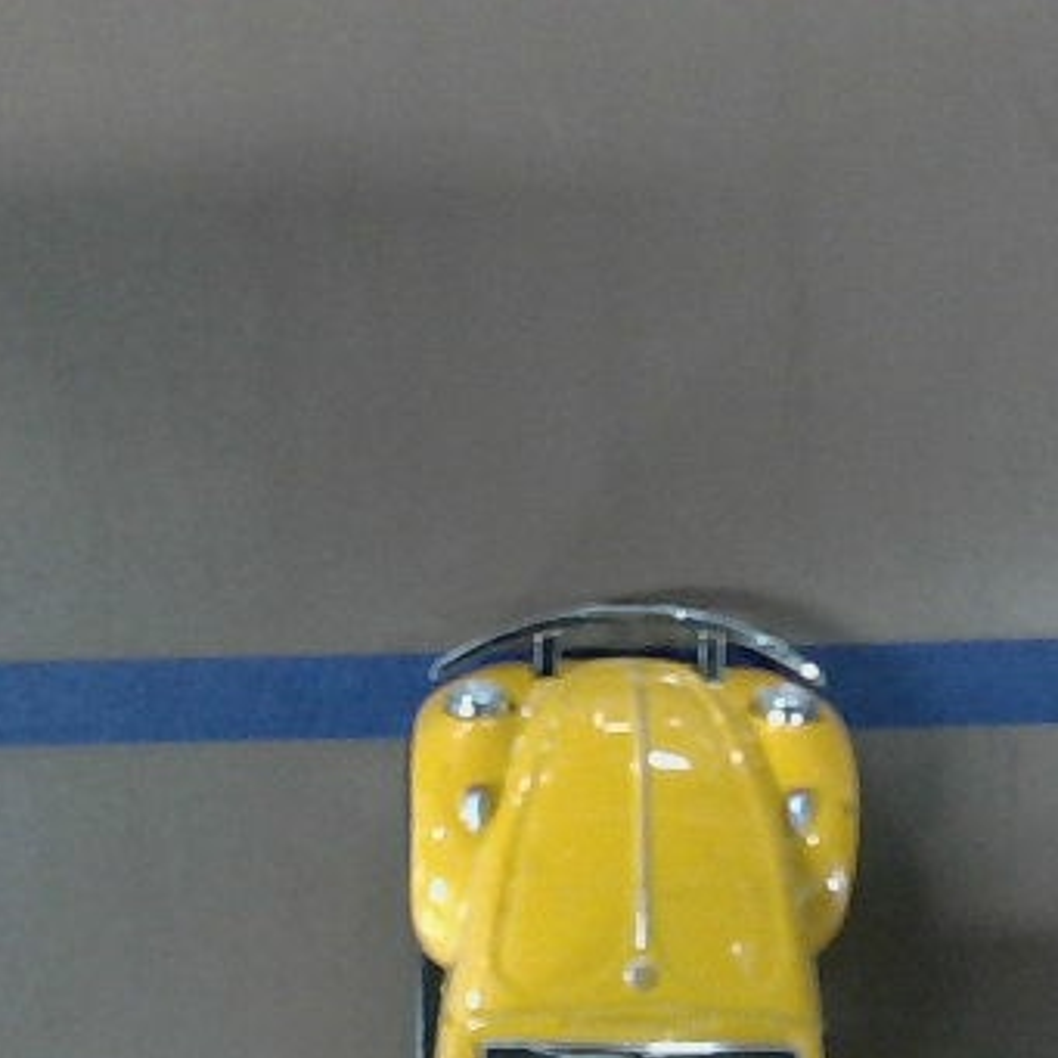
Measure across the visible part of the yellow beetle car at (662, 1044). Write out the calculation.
Physical span: about 3.8 cm
Edges: (429, 1044), (820, 1044)
Span in the image = 820 - 429 = 391 px
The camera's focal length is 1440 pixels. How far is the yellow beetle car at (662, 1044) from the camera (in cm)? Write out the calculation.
Distance = focal length * physical span / span in the image = 1440 * 3.8 / 391 = 14.0 cm
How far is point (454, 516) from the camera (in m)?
0.170
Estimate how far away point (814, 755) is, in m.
0.150
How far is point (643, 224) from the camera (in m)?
0.167
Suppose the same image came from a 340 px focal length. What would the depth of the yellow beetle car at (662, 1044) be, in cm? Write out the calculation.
Distance = focal length * physical span / span in the image = 340 * 3.8 / 391 = 3.3 cm
